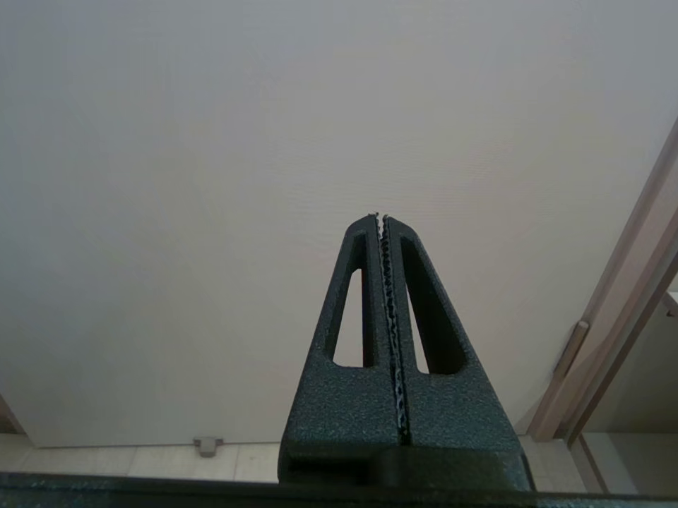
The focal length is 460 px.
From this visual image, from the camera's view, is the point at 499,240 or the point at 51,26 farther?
the point at 499,240

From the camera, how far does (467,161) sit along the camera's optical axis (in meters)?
0.52

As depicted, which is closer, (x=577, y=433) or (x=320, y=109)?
(x=320, y=109)

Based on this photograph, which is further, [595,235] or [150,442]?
[150,442]

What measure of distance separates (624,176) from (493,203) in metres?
0.15

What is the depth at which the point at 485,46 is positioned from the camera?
1.455 feet

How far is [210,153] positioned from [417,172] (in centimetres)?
23.5

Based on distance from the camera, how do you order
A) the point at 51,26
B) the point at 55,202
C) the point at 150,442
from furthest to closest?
the point at 150,442
the point at 55,202
the point at 51,26

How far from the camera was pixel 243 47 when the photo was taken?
43.8 centimetres

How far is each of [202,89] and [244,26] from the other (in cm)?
7.8

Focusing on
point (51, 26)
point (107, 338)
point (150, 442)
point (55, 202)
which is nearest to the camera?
point (51, 26)

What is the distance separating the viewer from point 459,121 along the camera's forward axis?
489 mm

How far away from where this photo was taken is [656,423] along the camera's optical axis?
0.80 meters

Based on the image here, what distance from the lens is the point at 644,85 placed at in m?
0.47

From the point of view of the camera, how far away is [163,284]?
61.1cm

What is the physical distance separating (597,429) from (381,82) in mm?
738

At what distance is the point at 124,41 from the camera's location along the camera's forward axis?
43.1 centimetres

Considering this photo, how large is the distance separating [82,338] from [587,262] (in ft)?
2.40

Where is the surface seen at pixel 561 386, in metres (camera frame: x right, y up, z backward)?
(0.375, -0.225, -0.763)

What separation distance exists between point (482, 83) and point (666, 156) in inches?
9.76

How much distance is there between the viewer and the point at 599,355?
71.5cm

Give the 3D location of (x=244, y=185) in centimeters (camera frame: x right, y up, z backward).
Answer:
(-11.1, 8.0, -52.8)

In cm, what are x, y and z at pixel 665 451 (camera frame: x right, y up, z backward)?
(57.5, -34.8, -79.2)
